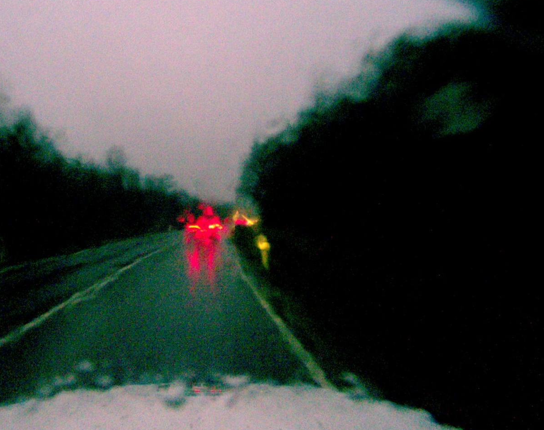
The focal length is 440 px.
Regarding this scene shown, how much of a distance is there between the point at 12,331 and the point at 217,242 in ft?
80.1

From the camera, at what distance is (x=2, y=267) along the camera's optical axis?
44.5 feet

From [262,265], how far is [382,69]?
10.3 meters

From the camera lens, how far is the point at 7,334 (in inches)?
209

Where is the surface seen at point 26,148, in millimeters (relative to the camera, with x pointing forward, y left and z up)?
(29321, 17628, 4833)

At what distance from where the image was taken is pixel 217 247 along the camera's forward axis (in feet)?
97.8

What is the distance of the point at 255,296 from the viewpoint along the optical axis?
352 inches

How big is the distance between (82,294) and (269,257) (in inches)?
295

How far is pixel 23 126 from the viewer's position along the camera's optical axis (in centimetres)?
2985

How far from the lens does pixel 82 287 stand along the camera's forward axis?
8.88 m

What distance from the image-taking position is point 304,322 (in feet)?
23.3

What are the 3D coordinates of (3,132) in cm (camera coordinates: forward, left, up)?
(2915, 1939, 600)

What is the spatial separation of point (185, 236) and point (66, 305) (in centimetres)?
2235

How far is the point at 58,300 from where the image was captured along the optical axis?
23.9ft

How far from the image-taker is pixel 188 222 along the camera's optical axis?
29.5 m

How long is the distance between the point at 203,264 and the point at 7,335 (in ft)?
79.8

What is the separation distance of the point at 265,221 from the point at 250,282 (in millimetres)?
4420

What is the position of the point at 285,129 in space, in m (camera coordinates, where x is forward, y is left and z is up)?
(31.25, -0.87, 5.82)
